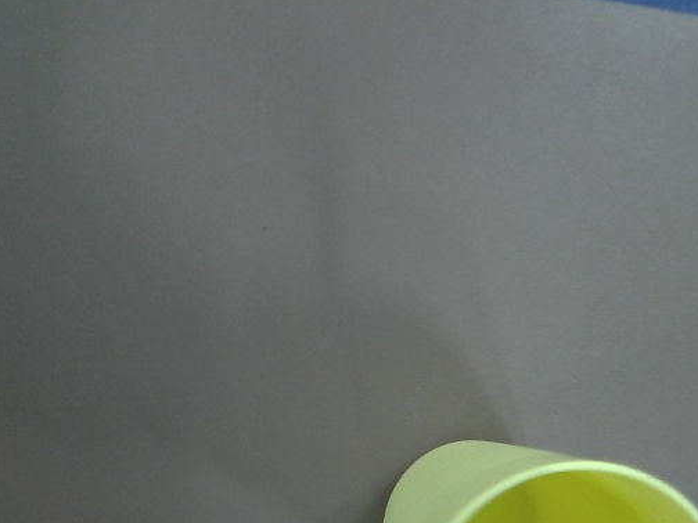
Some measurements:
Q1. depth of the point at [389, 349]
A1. 213mm

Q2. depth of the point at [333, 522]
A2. 208mm

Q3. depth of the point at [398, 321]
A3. 214mm

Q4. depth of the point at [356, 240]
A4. 215mm

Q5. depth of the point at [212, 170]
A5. 214mm

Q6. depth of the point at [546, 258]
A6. 220mm

